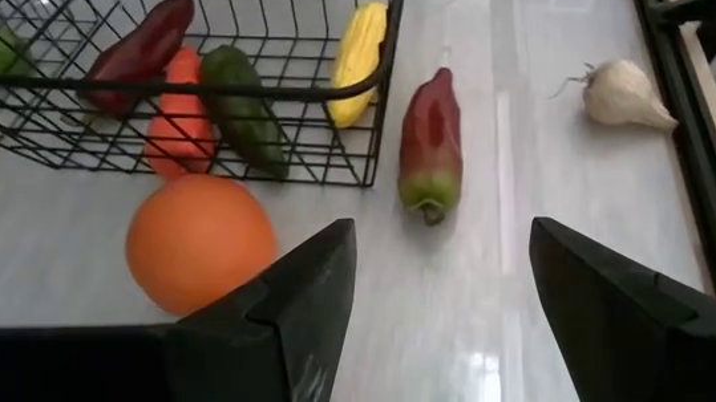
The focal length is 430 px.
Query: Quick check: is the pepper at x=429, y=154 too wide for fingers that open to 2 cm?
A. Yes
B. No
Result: A. Yes
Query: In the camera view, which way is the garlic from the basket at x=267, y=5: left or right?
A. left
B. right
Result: B. right
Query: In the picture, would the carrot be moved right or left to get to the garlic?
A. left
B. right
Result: B. right
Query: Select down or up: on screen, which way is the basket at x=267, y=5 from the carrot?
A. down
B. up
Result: B. up
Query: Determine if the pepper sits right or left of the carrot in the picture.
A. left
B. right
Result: B. right
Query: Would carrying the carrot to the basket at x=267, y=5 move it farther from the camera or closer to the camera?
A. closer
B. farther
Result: B. farther
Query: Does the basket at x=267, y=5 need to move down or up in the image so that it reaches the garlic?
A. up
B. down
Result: B. down
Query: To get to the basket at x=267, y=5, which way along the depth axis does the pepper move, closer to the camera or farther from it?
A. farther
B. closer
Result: A. farther
